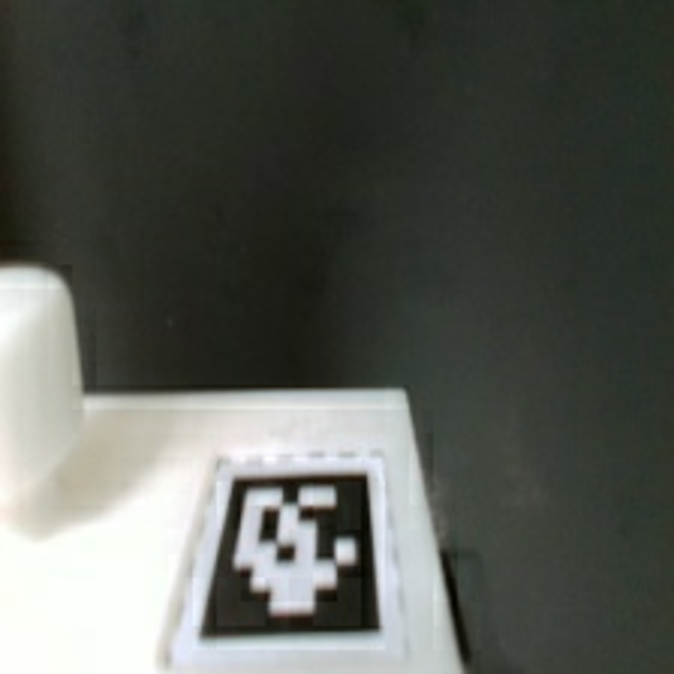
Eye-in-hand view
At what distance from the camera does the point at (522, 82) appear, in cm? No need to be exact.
11 cm.
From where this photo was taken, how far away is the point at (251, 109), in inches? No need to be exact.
5 in.
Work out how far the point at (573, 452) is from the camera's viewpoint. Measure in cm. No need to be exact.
14 cm.
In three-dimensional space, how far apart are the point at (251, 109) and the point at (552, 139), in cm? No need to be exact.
7 cm.
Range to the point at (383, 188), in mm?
120 mm.
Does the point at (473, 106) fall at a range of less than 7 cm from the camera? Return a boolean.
False
